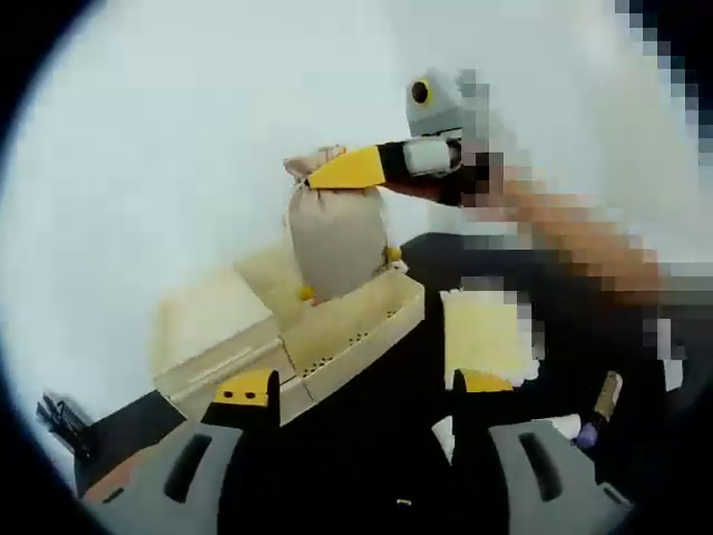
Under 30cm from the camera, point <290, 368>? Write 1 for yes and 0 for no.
1
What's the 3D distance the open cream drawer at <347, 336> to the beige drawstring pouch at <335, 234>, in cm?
approximately 23.3cm
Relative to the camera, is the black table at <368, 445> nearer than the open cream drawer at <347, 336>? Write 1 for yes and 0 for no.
1
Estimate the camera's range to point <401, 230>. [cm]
approximately 65.2cm
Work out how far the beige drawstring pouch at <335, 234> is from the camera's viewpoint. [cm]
approximately 15.0cm
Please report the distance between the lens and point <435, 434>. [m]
approximately 0.180m
